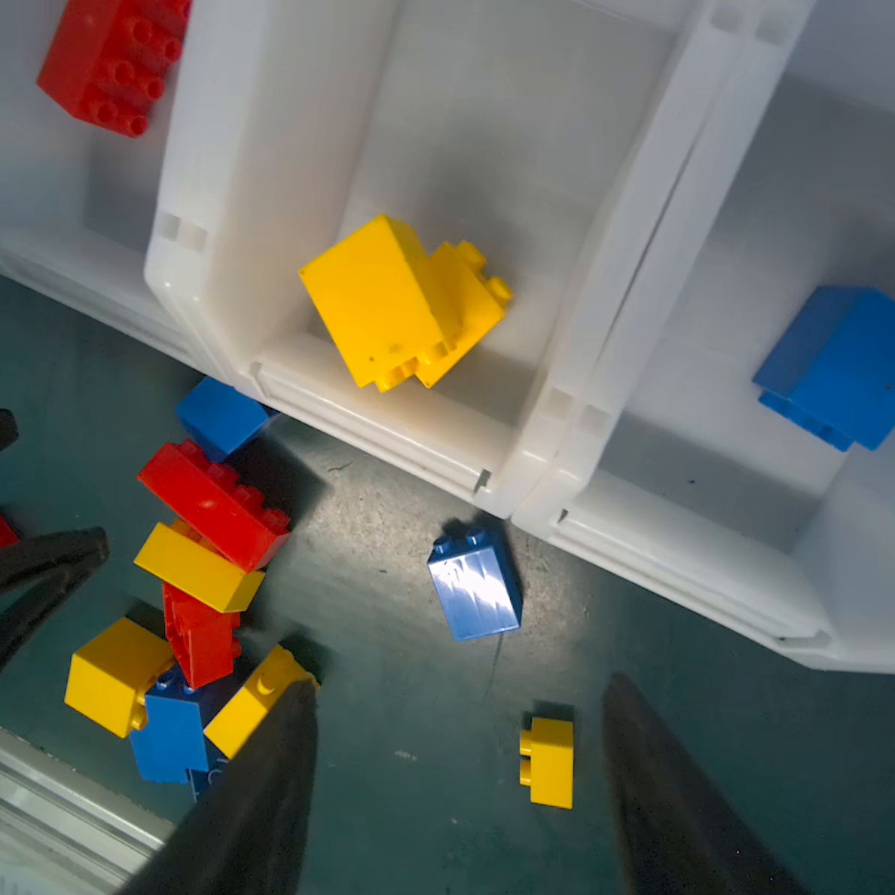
Q1. If the photo is trimmed a little at a time from the top, which of the blue lego @ [859, 355] or the yellow brick @ [547, 742] gets cut off first?
A. the yellow brick
B. the blue lego
A1. B.

Q2. If a printed copy of the photo were rotated by 180 degrees twice, where would the yellow lego @ [125, 657] be, right or left?
A. right
B. left
A2. B.

Q3. After an up-down flip of the picture, where would the yellow lego @ [125, 657] sit relative to the blue lego @ [859, 355]: left or right?
A. right
B. left
A3. B.

Q4. Measuring distance in pixels from the image's bottom edge, which of the yellow brick @ [547, 742] or the blue lego @ [859, 355] is closer?
A. the yellow brick
B. the blue lego
A4. A.

Q5. To grab the blue lego @ [859, 355] from the side while staying clear of the yellow brick @ [547, 742], approach from its right or left side, camera's view?
A. left
B. right
A5. B.

